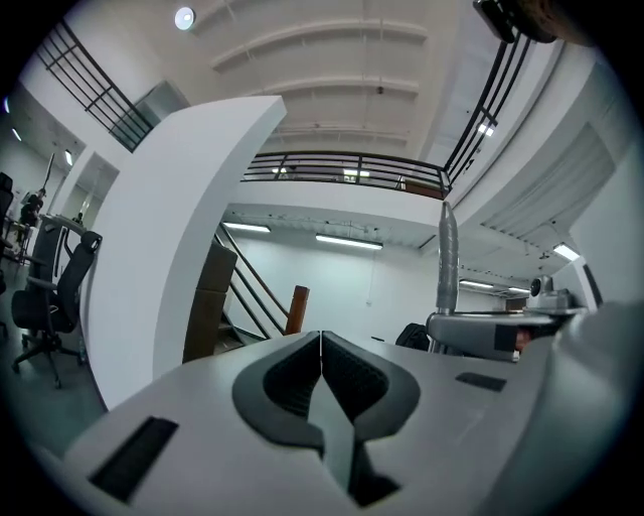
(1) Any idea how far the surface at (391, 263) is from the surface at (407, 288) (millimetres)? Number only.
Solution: 581
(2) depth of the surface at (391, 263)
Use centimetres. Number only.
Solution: 289.6
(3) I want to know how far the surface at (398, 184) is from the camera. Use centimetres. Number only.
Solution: 221.0
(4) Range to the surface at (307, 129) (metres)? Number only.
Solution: 4.176
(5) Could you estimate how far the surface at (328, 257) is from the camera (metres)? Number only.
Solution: 3.157
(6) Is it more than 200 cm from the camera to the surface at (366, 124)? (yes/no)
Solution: yes
